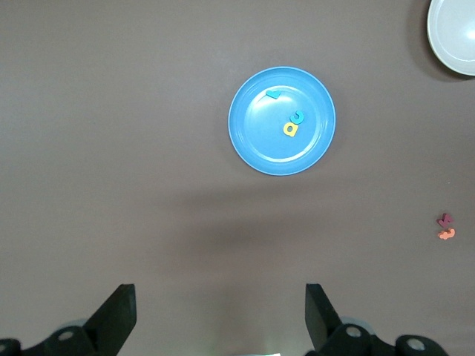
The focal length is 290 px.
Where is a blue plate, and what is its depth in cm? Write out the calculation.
Position in the image: (260, 141)
Opposite edges: (282, 66), (282, 176)
Size in the image = 176 − 66 = 110 px
Actual size ≈ 19.9 cm
Distance = focal length × actual size / size in the image = 290 × 19.9 / 110 = 52.5 cm
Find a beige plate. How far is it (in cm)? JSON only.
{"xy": [453, 33], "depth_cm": 50.9}
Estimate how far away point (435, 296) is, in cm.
61.7
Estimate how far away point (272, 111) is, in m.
0.541
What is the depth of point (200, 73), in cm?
53.4
